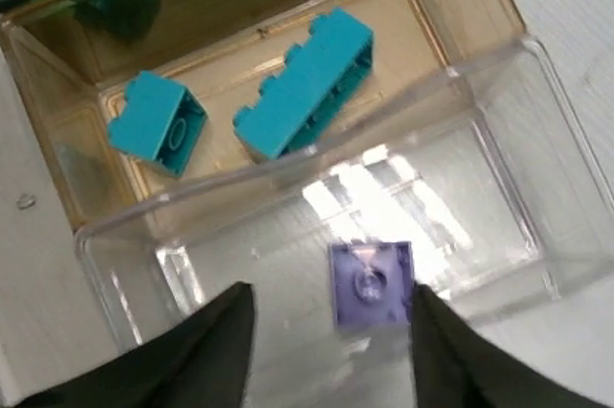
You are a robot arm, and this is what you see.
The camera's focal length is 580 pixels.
Prompt: Which half of the photo should I crop off to keep the cyan lego seen at [163, 120], right or left?
1) left
2) right
Response: 2) right

Prompt: After swapping the pale purple lego seen at [373, 272] with the cyan lego seen at [163, 120], is the pale purple lego seen at [373, 272] on the right or left side of the cyan lego seen at [163, 120], as seen by the camera?
1) right
2) left
Response: 2) left

